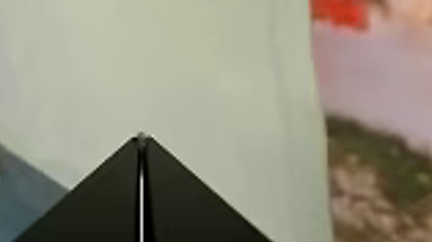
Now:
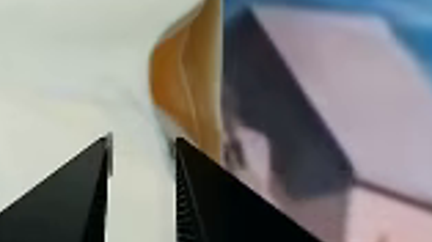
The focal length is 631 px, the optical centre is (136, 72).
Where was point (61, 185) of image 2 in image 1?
on the gripper
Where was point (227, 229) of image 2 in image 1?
on the gripper
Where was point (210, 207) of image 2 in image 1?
on the gripper
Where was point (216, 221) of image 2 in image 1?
on the gripper
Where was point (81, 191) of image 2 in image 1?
on the gripper
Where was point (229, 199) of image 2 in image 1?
on the gripper
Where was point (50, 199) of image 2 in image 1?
on the gripper
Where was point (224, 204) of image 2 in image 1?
on the gripper
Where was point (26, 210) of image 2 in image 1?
on the gripper
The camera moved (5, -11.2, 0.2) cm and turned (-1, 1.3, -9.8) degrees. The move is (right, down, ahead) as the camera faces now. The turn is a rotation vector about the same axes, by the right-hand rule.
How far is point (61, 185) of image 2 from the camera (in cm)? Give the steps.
Match in image 1: it moves with the camera, so can't triangulate
Depth by eye ≈ 15.9 cm
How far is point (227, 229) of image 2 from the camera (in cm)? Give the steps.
Match in image 1: it moves with the camera, so can't triangulate
Depth by eye ≈ 13.8 cm
